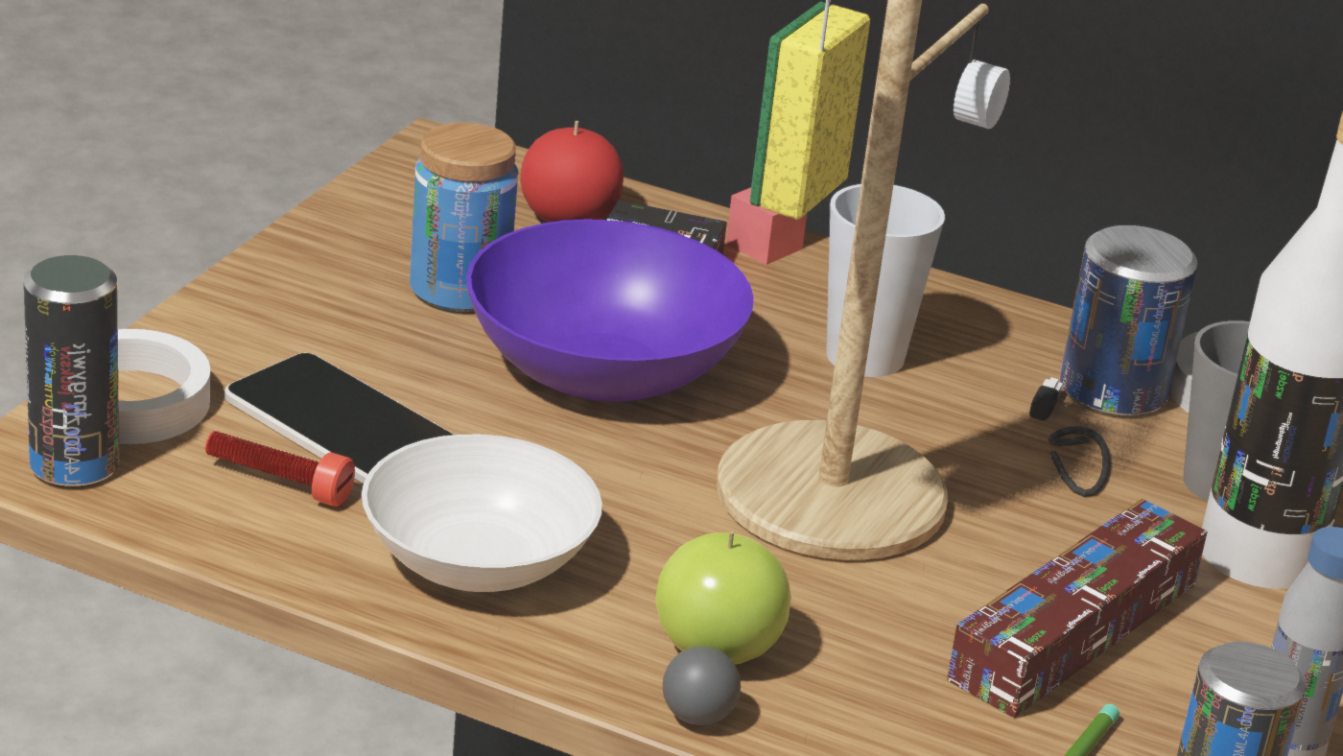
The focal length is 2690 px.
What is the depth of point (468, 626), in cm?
152.6
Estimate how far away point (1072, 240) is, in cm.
207.4
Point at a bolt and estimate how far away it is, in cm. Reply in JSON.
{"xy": [319, 475], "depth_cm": 160.1}
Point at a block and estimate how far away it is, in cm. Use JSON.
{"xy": [763, 230], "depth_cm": 192.6}
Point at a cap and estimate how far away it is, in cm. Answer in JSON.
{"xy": [981, 94], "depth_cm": 164.4}
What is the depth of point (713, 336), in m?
1.79
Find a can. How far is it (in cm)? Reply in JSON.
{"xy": [72, 370], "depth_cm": 156.2}
